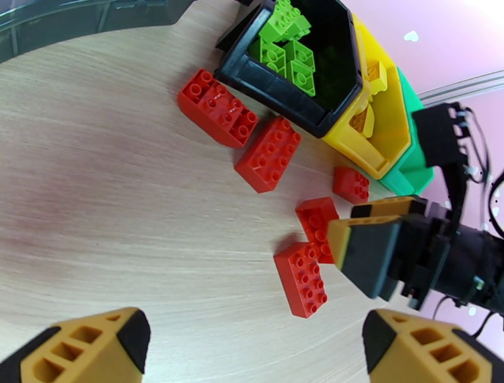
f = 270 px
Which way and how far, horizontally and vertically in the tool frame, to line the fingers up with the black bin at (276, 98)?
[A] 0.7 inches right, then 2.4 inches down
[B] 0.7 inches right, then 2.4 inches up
[B] 0.7 inches right, then 2.4 inches up

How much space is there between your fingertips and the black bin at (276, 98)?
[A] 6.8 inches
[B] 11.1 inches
[A] 6.8 inches

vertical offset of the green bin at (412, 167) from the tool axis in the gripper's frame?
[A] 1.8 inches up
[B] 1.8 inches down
[B] 1.8 inches down

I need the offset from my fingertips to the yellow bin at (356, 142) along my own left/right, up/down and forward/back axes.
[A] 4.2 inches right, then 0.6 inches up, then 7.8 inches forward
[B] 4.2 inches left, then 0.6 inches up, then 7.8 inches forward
[A] 4.2 inches right, then 0.6 inches up, then 7.8 inches forward

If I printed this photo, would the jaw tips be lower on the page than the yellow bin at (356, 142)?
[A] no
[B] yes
[B] yes

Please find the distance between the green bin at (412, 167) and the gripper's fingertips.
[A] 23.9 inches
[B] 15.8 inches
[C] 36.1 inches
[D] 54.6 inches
[B] 15.8 inches

